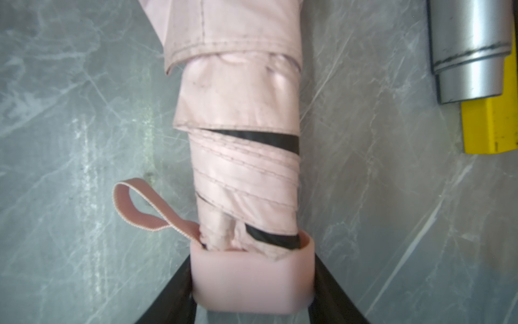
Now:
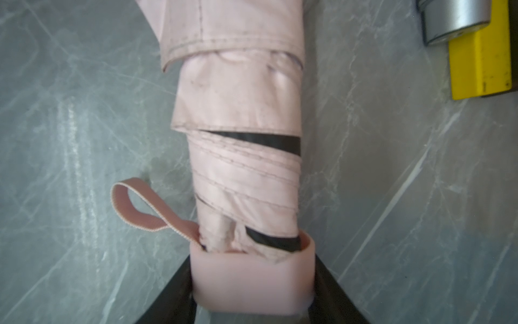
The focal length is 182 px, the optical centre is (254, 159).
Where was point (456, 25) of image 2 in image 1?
[470, 95]
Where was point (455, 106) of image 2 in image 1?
[467, 158]
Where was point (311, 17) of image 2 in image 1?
[336, 81]
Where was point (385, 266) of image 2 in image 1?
[402, 313]
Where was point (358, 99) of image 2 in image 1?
[377, 154]
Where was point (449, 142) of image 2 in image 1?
[462, 192]
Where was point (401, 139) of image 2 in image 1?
[417, 190]
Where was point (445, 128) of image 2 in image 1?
[458, 179]
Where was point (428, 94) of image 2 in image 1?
[442, 148]
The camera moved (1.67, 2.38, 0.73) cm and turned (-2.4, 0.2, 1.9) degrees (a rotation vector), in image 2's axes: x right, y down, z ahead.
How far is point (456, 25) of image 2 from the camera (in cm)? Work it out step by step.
Same point in image 1: (470, 95)
Lens distortion: small, but non-square pixels can throw off triangulation
Depth ≈ 10.1 cm
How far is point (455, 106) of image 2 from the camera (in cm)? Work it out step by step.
Same point in image 1: (467, 158)
Lens distortion: small
Corrected for the turn = (467, 158) rotated by (2.4, -0.2, -1.9) degrees = (466, 143)
Shift in y = 143 - 106 = 37 px
Pixels from centre = 143 - 159 = -16 px
Depth = (focal length * move down - pixels from centre * move ahead) / shift = (182 * 2.38 - (-16) * 0.73) / 37 = (433.16 - (-11.68)) / 37 = 444.84 / 37 = 12.0 cm
